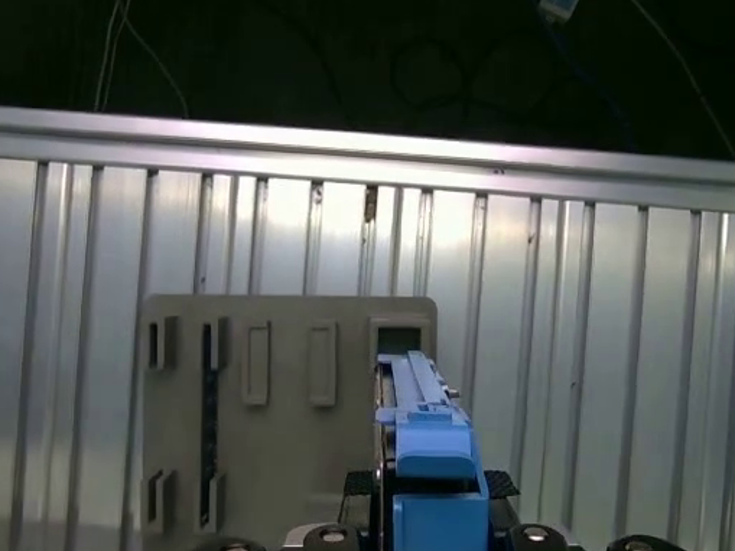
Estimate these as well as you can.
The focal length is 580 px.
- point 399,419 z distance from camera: 5.7 inches
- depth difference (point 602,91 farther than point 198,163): 32.8 inches
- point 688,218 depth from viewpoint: 16.3 inches
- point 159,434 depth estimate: 16.1 inches
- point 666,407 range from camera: 16.2 inches
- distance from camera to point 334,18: 49.7 inches
